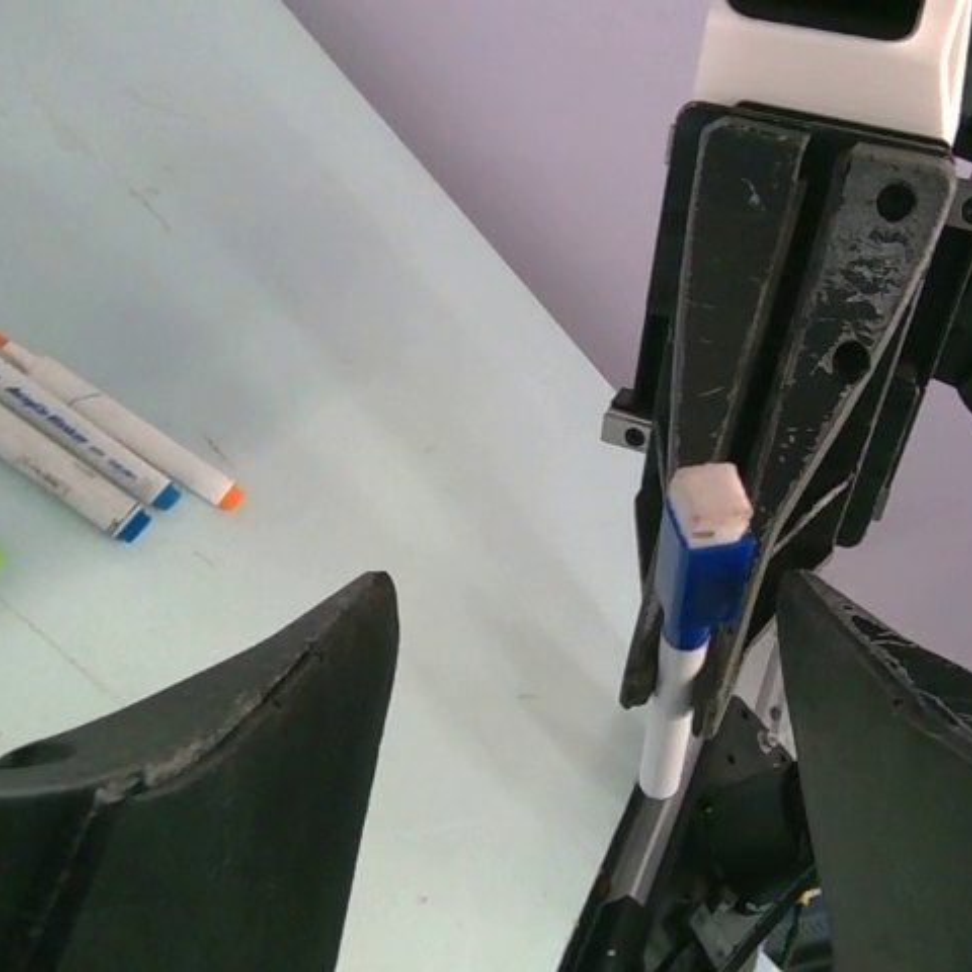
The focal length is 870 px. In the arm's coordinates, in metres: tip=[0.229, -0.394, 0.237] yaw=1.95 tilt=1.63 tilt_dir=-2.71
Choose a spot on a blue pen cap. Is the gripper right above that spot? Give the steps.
Blue pen cap: pixel (699, 576)
Spot straight below the gripper: (587, 591)
Offset right in the image ≈ 0.008 m
Offset up in the image ≈ -0.003 m
Image right, in the arm's axes = (cos(yaw), sin(yaw)) = (cos(1.95), sin(1.95)) = (-0.370, 0.929)
Image up, in the arm's axes = (-sin(yaw), cos(yaw)) = (-0.929, -0.370)
Move = offset right · image right + offset up · image up = 0.008 · (-0.370, 0.929) + (-0.003) · (-0.929, -0.370) = (0.000, 0.009) m
New position = tip + move = (0.229, -0.394) + (0.000, 0.009) = (0.229, -0.385) m
Distance to move = √(0.000² + 0.009²) = 0.009 m
Lined up (within 0.02 m)? 0.009 < 0.02, so yes
